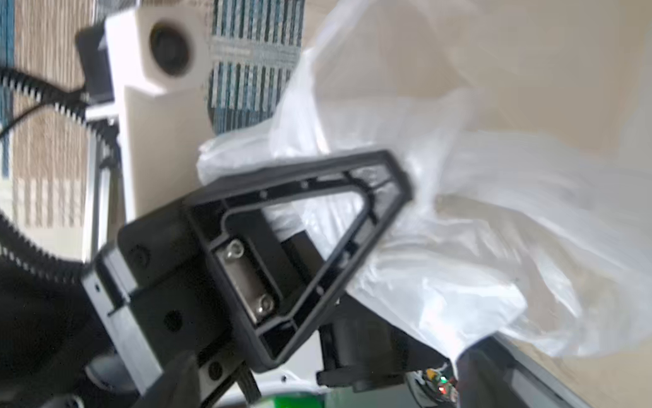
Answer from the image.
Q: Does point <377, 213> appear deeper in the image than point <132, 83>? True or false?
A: false
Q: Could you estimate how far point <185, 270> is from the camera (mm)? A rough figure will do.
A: 161
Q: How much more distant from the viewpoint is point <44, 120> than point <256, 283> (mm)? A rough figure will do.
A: 429
